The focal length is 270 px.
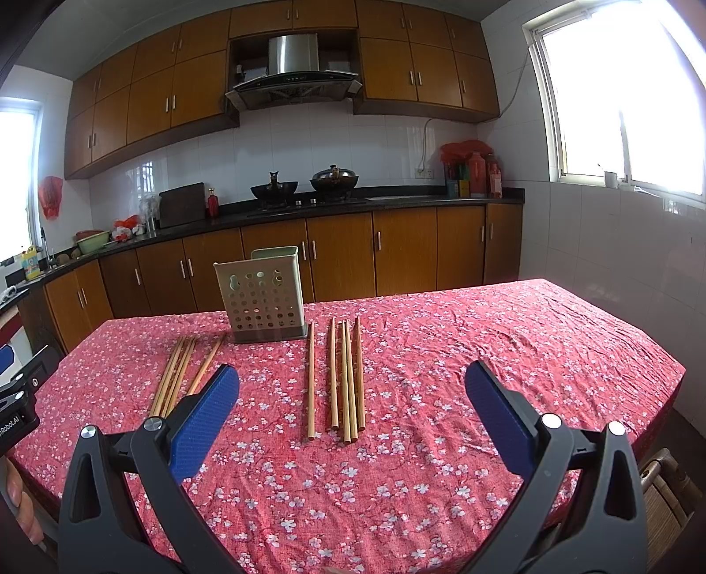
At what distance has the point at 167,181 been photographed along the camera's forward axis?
1713mm

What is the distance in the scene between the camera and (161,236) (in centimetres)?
134.6

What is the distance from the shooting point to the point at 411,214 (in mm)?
1574

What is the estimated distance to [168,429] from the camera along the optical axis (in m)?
0.063

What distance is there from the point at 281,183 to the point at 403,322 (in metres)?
1.350

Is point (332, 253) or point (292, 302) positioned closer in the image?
point (292, 302)

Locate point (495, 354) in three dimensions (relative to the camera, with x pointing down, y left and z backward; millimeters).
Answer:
(99, -210, -351)

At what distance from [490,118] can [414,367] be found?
2.321 metres

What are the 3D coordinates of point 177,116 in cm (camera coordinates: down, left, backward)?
(-113.2, 116.6, -126.8)

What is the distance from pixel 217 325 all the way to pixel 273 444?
13.10 inches

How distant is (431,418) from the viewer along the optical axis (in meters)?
0.260

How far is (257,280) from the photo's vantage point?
397 mm

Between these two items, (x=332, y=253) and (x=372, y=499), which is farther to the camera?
(x=332, y=253)

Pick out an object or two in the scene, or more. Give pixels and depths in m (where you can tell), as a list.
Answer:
- pale green perforated utensil holder (261,297): 0.409 m
- red floral cloth (508,353): 0.349 m
- woven stool (662,499)

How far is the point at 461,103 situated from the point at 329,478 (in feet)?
7.237

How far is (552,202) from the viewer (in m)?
1.380

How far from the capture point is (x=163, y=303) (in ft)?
4.801
